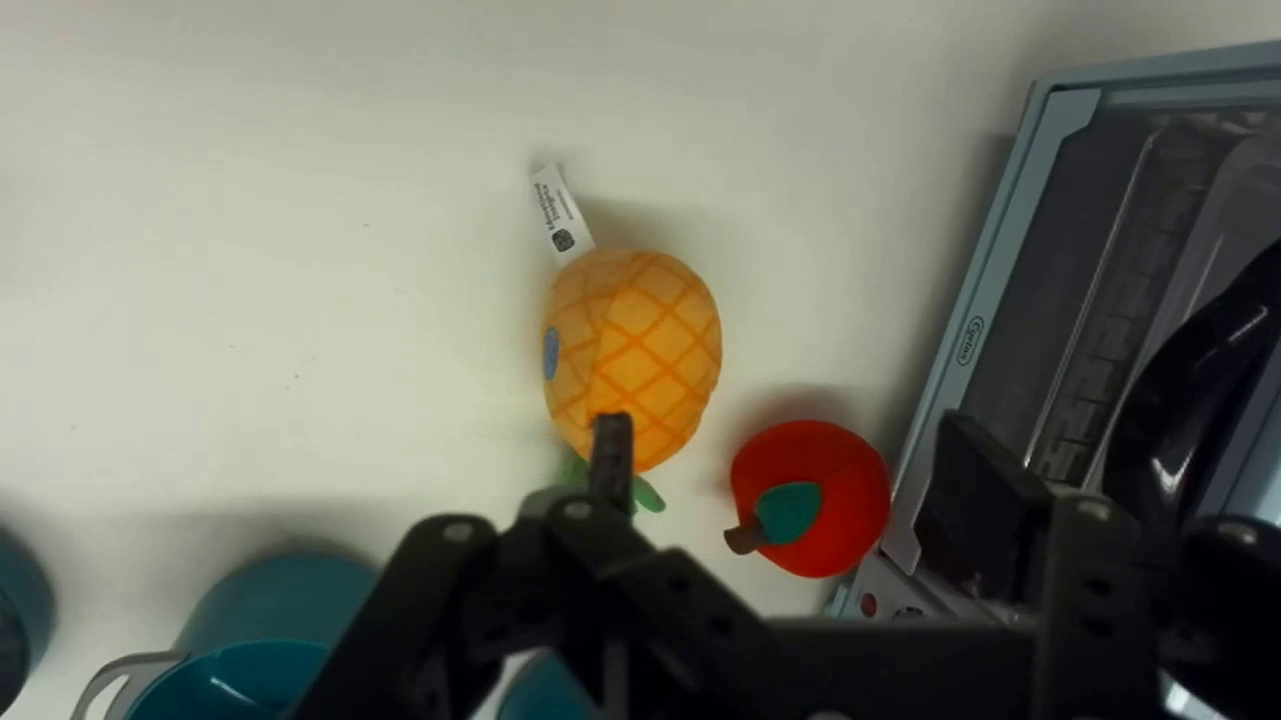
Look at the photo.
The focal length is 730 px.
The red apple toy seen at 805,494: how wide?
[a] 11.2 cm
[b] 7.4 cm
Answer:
[b]
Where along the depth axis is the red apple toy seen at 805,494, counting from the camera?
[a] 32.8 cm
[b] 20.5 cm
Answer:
[a]
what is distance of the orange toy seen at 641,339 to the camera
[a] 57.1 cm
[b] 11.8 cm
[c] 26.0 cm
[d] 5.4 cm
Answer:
[c]
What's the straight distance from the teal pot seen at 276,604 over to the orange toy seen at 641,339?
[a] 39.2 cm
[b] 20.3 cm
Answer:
[b]
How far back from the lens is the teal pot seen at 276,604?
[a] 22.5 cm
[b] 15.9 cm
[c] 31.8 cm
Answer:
[c]
